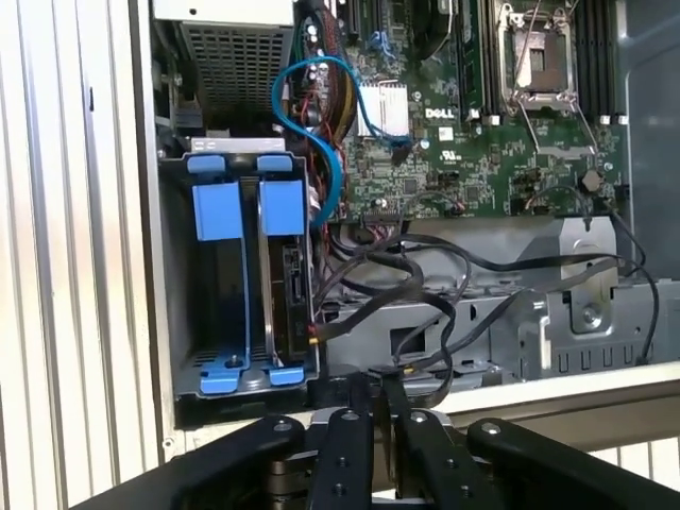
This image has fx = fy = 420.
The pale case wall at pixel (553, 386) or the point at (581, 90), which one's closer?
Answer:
It looks like the pale case wall at pixel (553, 386) is nearer.
